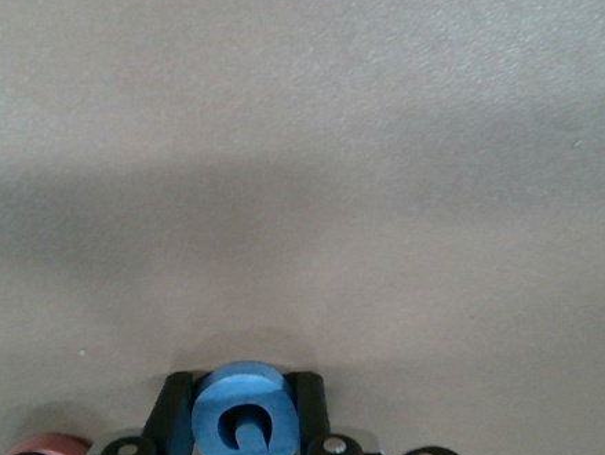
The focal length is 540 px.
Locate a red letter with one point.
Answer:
[48,450]

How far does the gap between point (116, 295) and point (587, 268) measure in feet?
0.450

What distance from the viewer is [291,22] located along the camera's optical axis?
141mm

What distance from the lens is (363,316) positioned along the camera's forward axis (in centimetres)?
15.7

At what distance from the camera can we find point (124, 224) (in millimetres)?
148

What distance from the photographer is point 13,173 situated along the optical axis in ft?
0.470

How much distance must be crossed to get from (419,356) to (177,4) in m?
0.121

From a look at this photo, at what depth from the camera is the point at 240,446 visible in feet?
0.495

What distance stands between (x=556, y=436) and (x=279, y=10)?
0.495 ft

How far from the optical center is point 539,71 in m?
0.148

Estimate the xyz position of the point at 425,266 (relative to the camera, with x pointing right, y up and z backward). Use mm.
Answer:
(35, -11, -156)

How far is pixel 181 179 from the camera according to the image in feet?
0.481

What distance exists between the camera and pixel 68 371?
15.5cm

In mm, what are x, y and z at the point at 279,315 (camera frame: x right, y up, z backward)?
(-7, -25, -156)

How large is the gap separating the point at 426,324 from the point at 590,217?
56 millimetres
